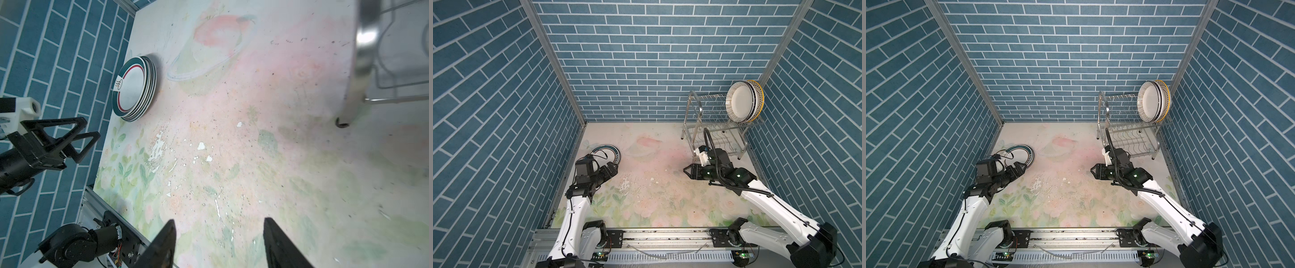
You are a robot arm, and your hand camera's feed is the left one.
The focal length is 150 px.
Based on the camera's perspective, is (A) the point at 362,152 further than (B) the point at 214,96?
No

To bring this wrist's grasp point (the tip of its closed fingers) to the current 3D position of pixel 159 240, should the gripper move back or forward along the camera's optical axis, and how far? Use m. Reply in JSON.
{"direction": "back", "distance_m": 0.020}

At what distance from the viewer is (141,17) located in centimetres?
60.0

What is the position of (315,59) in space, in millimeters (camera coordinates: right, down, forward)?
(164, -123, 248)

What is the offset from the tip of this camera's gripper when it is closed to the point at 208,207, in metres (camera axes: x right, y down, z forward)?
(-0.015, 0.081, 0.213)

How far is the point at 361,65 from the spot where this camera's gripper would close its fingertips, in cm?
15.9

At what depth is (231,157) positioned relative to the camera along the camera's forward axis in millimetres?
299

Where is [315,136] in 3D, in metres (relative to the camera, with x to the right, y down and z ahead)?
(0.152, -0.004, 0.231)

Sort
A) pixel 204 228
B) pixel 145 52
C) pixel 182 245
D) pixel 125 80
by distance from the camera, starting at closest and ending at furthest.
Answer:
pixel 204 228
pixel 182 245
pixel 125 80
pixel 145 52

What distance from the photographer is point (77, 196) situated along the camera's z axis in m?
0.60

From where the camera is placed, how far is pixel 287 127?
0.834ft

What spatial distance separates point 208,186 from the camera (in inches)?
12.47

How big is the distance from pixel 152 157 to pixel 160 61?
0.28 metres

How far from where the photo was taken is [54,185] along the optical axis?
54.1 cm

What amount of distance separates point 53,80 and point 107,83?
15.5 centimetres

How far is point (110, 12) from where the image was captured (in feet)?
1.98

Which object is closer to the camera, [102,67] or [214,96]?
[214,96]

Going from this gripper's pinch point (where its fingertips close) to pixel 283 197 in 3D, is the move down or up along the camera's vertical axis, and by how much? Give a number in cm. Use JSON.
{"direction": "down", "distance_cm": 3.8}

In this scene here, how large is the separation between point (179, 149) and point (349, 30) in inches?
14.78

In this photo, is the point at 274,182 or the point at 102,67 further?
the point at 102,67

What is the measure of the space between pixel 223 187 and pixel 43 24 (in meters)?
0.72

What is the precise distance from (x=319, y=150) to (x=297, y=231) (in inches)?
4.60

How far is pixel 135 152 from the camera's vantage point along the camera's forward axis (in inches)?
18.81

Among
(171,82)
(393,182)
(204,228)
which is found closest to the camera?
(393,182)

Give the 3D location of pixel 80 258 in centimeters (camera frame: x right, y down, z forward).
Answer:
(-31.6, 25.9, 34.9)

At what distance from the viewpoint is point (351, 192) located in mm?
199

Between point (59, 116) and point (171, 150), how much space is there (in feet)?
1.53
